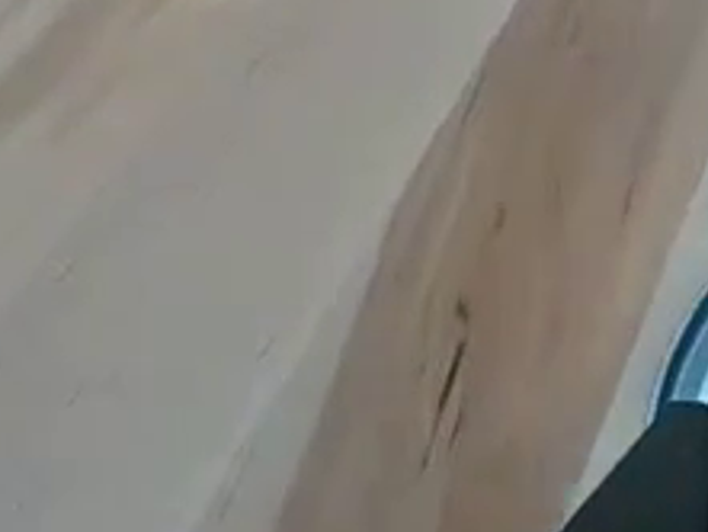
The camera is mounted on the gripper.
How far does the camera sit from the surface at 421,222?
Options: 140 millimeters | 690 millimeters | 239 millimeters | 406 millimeters
Answer: 140 millimeters
From this vantage point, how far off is the surface at 610,331?
Options: 240 millimeters | 128 millimeters
Answer: 128 millimeters
Estimate the extra distance from the camera to the surface at 110,97 compared with the surface at 514,328.
Options: 46 millimeters | 27 millimeters
Answer: 27 millimeters
distance from camera to the surface at 498,408?
Options: 246 millimeters | 33 millimeters | 125 millimeters | 64 millimeters
Answer: 125 millimeters
